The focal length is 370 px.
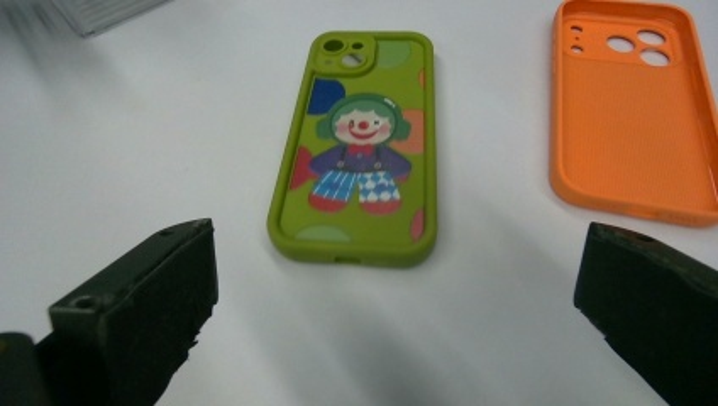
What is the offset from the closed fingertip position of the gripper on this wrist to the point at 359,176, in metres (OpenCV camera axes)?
(-0.008, -0.019, 0.064)

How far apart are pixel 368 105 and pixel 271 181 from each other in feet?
0.217

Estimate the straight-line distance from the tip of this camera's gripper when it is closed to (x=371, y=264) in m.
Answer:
0.055

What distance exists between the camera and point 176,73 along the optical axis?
0.245 m

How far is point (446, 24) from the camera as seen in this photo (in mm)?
251

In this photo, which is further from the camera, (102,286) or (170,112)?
(170,112)

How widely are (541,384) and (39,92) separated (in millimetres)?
334

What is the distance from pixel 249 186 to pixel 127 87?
128 millimetres

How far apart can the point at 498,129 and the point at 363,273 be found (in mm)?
109

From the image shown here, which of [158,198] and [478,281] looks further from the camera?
[158,198]

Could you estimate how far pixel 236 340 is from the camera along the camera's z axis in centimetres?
15.1

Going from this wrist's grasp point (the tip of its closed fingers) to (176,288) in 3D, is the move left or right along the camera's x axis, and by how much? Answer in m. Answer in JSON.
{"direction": "left", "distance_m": 0.044}

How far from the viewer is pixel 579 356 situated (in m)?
0.138

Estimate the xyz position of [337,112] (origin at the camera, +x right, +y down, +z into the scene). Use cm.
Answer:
(-1.2, -4.9, 20.0)

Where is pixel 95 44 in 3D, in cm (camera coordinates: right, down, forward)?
(-19.4, -11.7, 26.9)

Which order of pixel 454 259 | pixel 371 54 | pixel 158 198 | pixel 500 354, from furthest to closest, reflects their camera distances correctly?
pixel 371 54, pixel 158 198, pixel 454 259, pixel 500 354

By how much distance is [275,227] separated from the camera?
0.165m

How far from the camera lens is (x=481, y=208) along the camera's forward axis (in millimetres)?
174

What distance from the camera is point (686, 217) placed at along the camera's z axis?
0.158 meters

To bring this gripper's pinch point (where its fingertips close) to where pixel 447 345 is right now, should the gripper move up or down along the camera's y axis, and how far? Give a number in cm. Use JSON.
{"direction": "down", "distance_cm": 5.0}

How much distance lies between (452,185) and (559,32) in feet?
0.416

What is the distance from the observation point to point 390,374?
14.0cm

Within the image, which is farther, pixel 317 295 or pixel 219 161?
pixel 219 161

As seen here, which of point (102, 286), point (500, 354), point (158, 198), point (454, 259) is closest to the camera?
point (102, 286)

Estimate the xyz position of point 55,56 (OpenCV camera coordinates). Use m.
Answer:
(-0.221, -0.106, 0.265)

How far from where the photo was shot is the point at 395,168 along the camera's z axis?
0.177 m

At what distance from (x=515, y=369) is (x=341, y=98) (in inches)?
6.07
